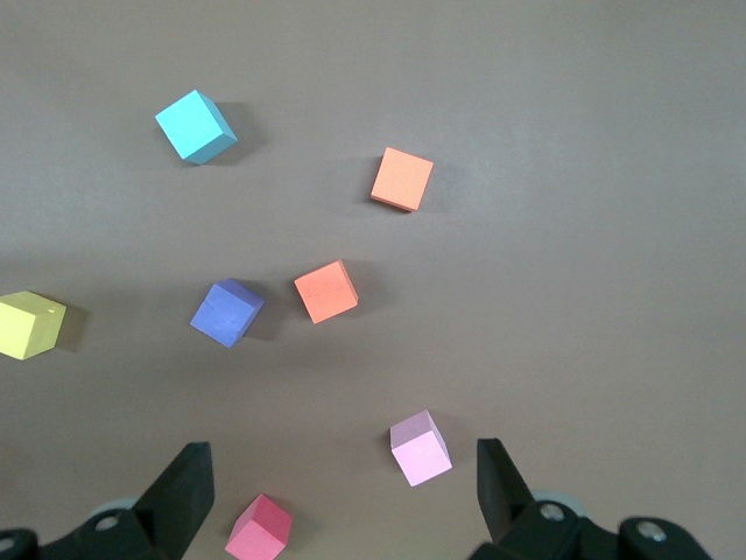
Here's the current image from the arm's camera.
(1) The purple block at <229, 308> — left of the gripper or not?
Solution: yes
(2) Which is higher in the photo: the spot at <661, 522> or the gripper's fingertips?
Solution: In the photo, the gripper's fingertips appear higher than the spot at <661, 522>.
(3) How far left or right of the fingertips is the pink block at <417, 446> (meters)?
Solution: Just about 0.069 meters to the right.
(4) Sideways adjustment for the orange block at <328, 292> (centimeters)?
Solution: 4.4 centimeters to the left or so.
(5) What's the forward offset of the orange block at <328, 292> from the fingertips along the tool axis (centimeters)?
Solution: 39.3 centimeters.
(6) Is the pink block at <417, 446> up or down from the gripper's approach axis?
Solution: Go down.
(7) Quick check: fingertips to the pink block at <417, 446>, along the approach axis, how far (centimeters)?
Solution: That'd be 39.4 centimeters.
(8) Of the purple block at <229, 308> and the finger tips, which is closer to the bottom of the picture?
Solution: The finger tips are closer to the bottom edge than the purple block at <229, 308>.
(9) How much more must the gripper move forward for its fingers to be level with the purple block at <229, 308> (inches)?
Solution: Close to 15.6 inches.
